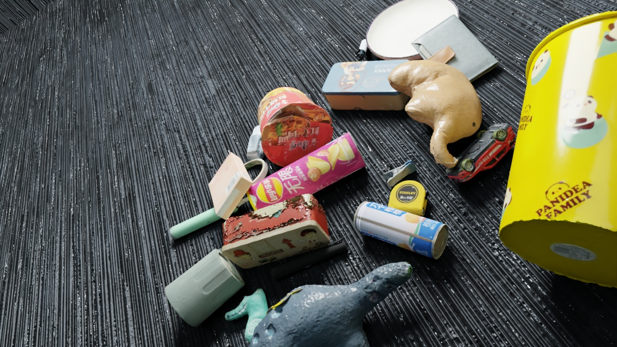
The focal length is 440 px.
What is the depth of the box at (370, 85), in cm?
87.0
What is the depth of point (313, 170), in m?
0.757
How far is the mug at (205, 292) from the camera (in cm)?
75.2
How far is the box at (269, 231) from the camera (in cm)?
74.0
